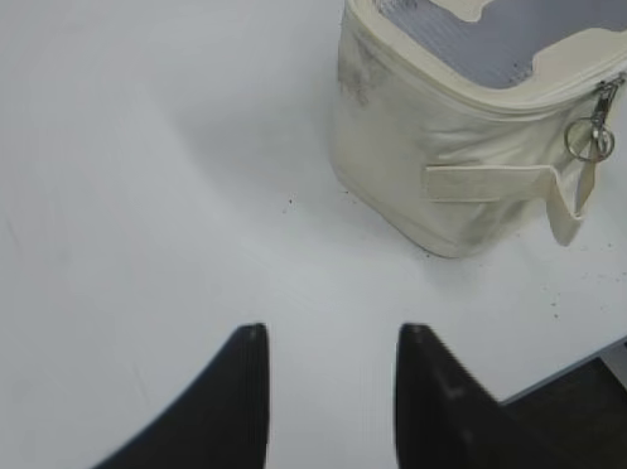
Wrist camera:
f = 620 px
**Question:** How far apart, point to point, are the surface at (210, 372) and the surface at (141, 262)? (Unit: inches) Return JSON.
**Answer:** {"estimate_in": 13.0}

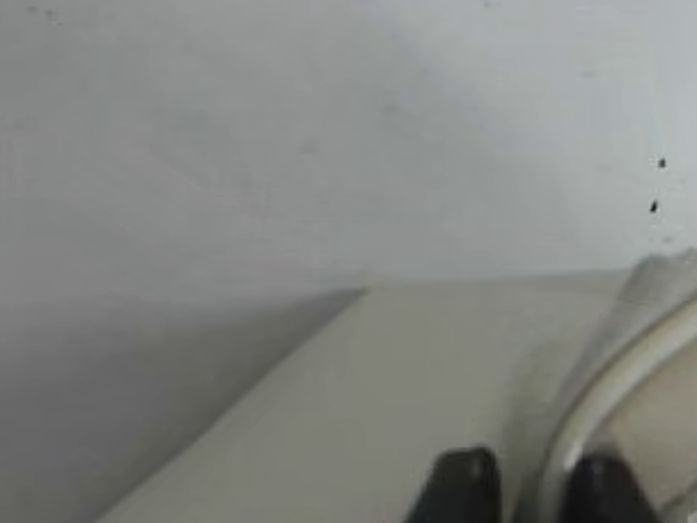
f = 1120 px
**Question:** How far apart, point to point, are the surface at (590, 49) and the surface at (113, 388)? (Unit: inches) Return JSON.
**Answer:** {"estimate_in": 5.4}

